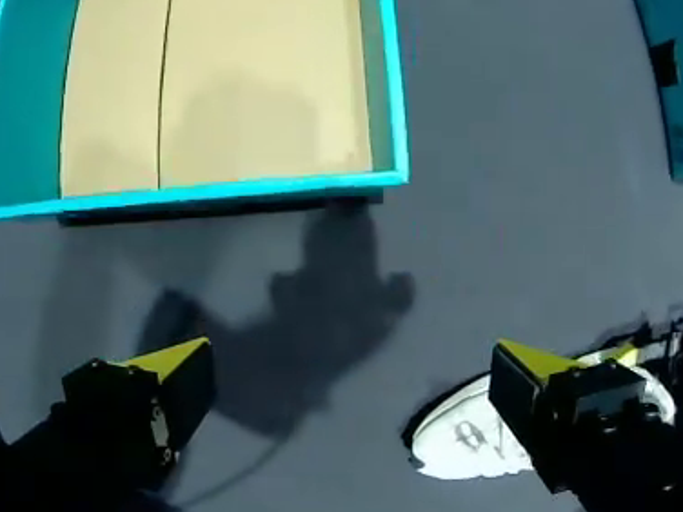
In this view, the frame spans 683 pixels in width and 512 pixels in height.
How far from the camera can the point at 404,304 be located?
0.375 meters

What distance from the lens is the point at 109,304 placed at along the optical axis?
1.226 ft

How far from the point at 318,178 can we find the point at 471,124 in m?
0.212

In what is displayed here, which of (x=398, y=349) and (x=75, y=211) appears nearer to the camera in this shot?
(x=75, y=211)

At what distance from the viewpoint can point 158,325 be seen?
37.7cm

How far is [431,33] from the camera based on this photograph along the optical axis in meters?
0.340

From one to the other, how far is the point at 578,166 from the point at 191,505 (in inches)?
25.10

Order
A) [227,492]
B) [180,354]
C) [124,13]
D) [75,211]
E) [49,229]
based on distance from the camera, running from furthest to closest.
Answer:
[227,492]
[49,229]
[124,13]
[75,211]
[180,354]

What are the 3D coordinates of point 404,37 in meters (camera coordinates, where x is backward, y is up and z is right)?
(-0.341, 0.220, 0.061)

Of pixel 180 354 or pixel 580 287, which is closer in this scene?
pixel 180 354

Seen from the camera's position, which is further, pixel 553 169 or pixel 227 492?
pixel 227 492

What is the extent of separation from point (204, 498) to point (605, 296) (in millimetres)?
557

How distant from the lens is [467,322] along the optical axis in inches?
14.90

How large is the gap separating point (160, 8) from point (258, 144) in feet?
0.682

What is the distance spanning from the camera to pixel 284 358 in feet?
1.251

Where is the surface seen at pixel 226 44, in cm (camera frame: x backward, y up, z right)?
(-33.7, 21.1, -12.2)

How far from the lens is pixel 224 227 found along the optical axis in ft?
1.193

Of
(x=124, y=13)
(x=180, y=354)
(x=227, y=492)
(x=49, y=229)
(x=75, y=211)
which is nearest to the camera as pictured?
(x=180, y=354)

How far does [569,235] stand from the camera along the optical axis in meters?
0.368

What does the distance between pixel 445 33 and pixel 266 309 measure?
337 mm

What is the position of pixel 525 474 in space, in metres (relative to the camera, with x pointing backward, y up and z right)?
(-0.407, -0.299, 0.233)

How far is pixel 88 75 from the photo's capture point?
1.109 ft

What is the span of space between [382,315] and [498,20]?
0.341m
